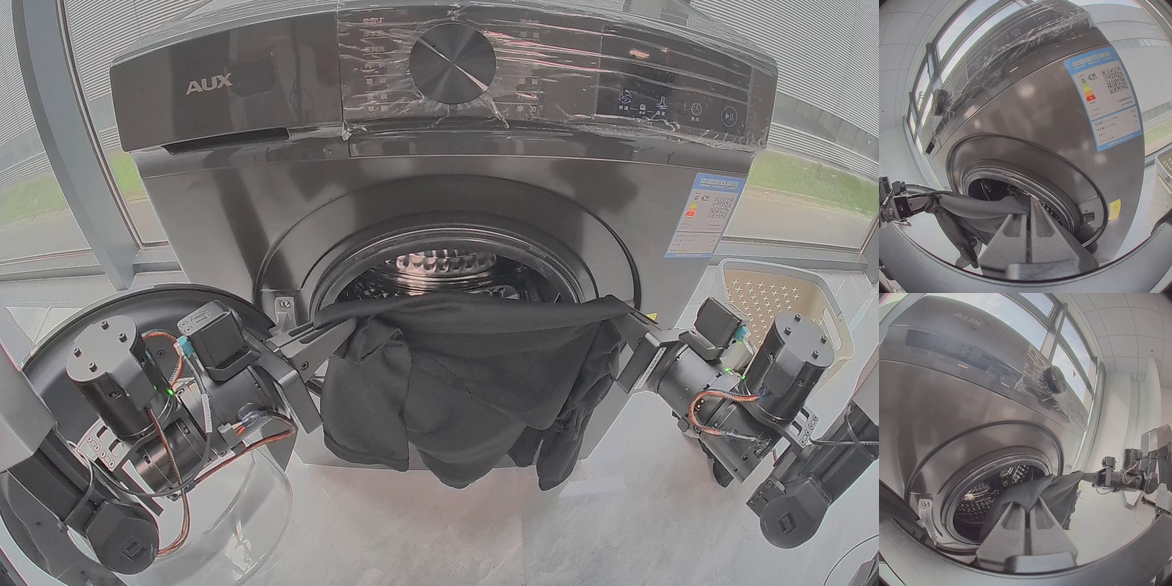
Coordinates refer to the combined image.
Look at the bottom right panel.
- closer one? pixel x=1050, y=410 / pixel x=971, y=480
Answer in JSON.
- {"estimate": "pixel x=971, y=480"}
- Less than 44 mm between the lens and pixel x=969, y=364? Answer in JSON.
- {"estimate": false}
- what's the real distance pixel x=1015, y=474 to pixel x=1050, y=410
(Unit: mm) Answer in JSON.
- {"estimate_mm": 504}
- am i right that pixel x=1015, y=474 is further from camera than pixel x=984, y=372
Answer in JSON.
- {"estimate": true}
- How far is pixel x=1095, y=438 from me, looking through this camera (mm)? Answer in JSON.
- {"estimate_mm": 2010}
